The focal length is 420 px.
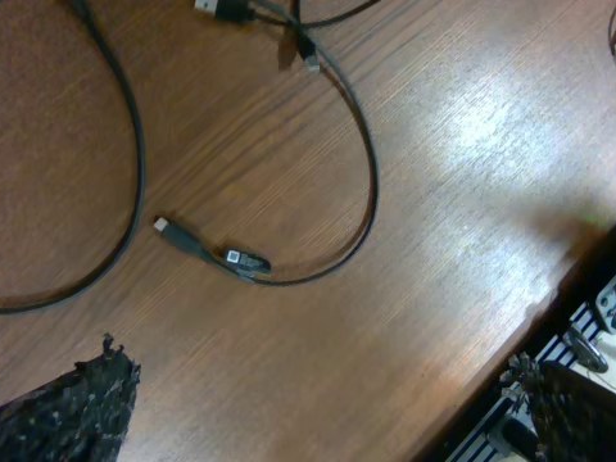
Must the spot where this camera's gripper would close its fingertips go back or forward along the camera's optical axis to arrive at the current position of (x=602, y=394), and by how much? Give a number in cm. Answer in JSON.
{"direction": "back", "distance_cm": 2.3}

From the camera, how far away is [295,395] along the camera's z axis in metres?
0.34

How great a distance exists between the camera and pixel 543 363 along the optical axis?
15.73 inches

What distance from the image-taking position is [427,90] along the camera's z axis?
1.031ft

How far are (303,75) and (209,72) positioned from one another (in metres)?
0.06

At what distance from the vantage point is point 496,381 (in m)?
0.41

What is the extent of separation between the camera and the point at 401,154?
1.048 feet

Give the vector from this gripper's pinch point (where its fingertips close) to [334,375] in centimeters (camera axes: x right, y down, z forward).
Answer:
(1.6, 8.6, 25.0)

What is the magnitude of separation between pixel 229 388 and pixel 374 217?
0.554 feet

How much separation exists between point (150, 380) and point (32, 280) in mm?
99

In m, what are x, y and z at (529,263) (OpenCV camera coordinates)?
(0.219, 0.032, 0.394)

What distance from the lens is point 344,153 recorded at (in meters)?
0.30

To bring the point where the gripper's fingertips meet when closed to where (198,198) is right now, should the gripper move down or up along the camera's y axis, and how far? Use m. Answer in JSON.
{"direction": "up", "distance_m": 0.055}

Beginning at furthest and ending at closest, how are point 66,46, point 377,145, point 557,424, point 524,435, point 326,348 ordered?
point 524,435 → point 326,348 → point 377,145 → point 66,46 → point 557,424

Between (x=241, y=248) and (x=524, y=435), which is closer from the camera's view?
(x=241, y=248)

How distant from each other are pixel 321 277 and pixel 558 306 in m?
0.28

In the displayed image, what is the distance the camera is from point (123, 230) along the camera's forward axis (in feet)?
0.88

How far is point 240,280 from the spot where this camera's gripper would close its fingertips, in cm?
21.1

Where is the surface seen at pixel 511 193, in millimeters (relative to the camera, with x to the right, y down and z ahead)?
(186, -35, 365)

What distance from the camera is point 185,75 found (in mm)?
258

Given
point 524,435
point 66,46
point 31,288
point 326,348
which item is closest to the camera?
point 66,46

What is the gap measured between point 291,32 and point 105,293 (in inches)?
8.06

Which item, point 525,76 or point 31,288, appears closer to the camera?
point 31,288

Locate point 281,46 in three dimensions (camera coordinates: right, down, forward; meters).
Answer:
(-0.016, -0.120, 0.273)

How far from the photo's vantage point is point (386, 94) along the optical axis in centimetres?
30.4

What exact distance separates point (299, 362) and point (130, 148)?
197mm

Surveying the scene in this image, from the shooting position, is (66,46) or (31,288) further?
(31,288)
